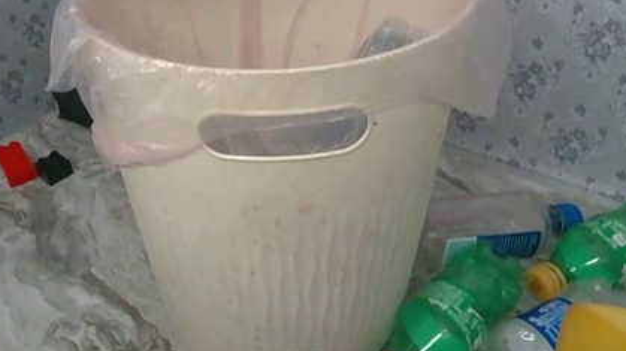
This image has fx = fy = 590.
Input: To slide the green bottle seen at <450, 318> to the nearest side edge of the photo, which way should it move, right or left?
Output: Right
Input: Answer false or true: in the wrist camera view, the gripper is to the right of the green bottle seen at <450, 318>.
Output: False
